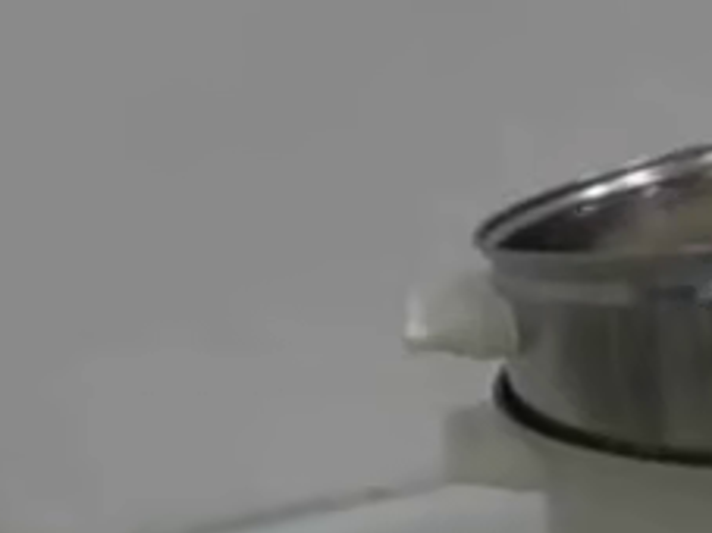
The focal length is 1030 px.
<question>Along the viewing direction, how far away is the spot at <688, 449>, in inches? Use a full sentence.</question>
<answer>The distance between the lens and the spot at <688, 449> is 14.4 inches.</answer>
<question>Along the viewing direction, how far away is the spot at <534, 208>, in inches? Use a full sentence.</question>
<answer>The distance between the lens and the spot at <534, 208> is 21.1 inches.</answer>
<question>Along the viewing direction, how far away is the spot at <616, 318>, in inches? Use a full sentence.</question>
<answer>The distance between the lens and the spot at <616, 318> is 14.8 inches.</answer>
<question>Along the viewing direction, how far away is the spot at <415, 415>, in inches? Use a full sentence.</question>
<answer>The distance between the lens and the spot at <415, 415> is 31.0 inches.</answer>
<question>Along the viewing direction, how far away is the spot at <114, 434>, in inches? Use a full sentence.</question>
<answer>The distance between the lens and the spot at <114, 434> is 30.0 inches.</answer>
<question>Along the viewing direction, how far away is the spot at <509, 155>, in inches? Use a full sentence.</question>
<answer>The distance between the lens and the spot at <509, 155> is 30.2 inches.</answer>
